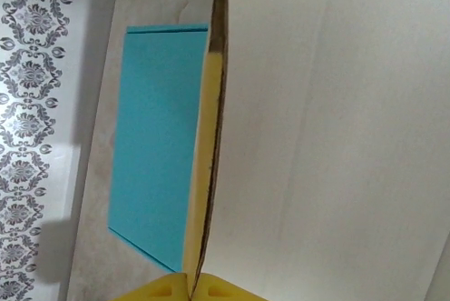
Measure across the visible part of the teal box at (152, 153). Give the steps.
True size ≈ 19.5 cm
Opposite edges: (142, 252), (166, 27)
Apparent size = √((166 - 142)² + (252 - 27)²) = 226 px
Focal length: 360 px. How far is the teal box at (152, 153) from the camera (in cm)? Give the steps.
Distance from the camera = focal length × true size / apparent size = 360 × 19.5 / 226 = 31.1 cm
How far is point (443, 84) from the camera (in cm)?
17.8
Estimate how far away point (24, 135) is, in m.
0.423
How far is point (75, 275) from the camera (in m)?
0.494
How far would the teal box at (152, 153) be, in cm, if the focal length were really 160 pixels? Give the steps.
Distance from the camera = focal length × true size / apparent size = 160 × 19.5 / 226 = 13.8 cm
